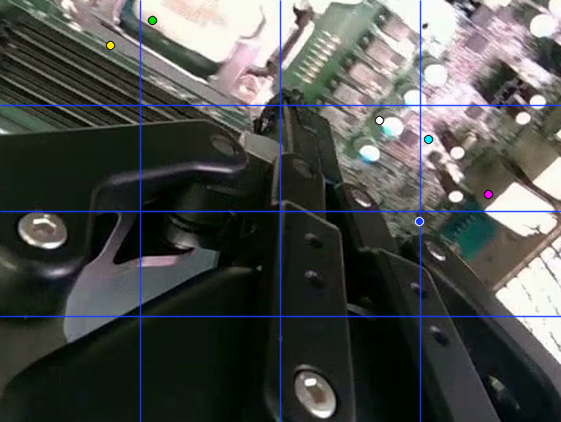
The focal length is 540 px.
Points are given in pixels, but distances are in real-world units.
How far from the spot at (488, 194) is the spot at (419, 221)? Somewhere around 4.1 centimeters.
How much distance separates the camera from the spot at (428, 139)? The camera is 22.9 centimeters from the spot at (428, 139).
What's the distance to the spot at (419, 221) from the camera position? The camera is 25.4 centimeters from the spot at (419, 221).
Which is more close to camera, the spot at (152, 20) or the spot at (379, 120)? The spot at (152, 20) is the nearer one.
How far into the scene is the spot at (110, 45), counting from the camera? About 19.8 centimeters.
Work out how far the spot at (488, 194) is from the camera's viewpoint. It's about 22.1 centimeters away.
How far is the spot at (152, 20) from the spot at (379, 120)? About 9.8 centimeters, straight-line.
